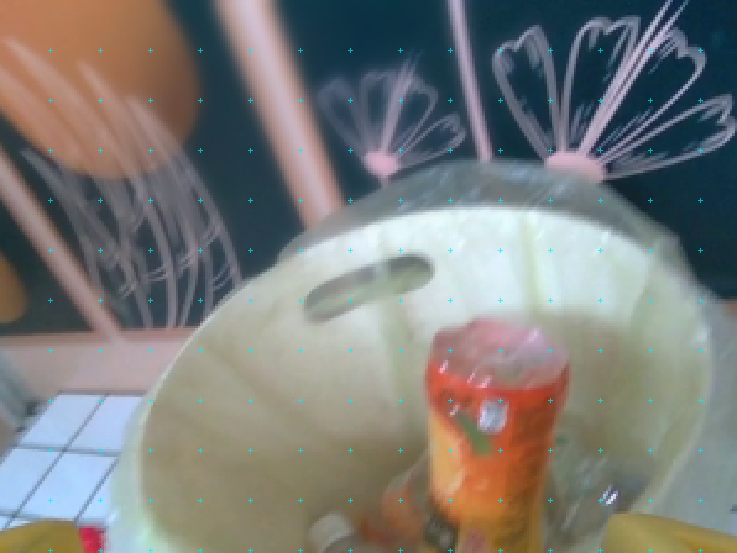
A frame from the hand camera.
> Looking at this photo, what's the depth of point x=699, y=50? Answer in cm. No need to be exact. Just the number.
42
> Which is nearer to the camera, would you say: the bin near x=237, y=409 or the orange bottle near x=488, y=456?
orange bottle
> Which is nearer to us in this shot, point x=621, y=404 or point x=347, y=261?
point x=621, y=404
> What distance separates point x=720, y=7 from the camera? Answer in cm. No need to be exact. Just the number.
40
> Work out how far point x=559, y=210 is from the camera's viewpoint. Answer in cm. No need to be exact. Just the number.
35
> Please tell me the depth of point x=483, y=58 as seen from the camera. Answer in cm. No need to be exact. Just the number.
45
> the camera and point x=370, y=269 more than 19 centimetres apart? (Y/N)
Y.
